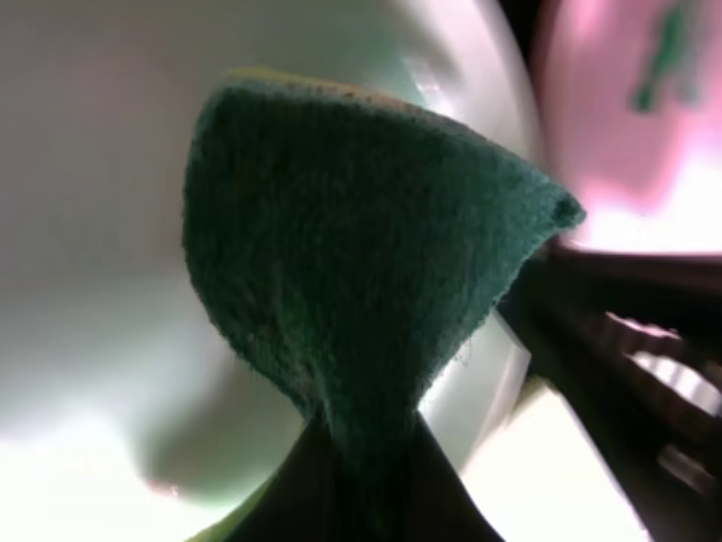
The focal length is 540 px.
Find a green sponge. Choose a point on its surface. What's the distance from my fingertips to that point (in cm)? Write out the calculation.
Where the fingertips would meet: pixel (361, 436), depth ≈ 9.5 cm
Green sponge: pixel (368, 219), depth ≈ 7.9 cm
Forward = object depth − fingertip depth = 7.9 − 9.5 = -1.6 cm
Right of the fingertips ≈ 0.1 cm
Down from the fingertips ≈ -3.8 cm
Total distance = √(forward² + right² + down²) = √((-1.6)² + 0.1² + (-3.8)²) = 4.1 cm
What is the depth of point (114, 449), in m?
0.108
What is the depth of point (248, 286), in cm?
8.5
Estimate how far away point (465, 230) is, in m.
0.081
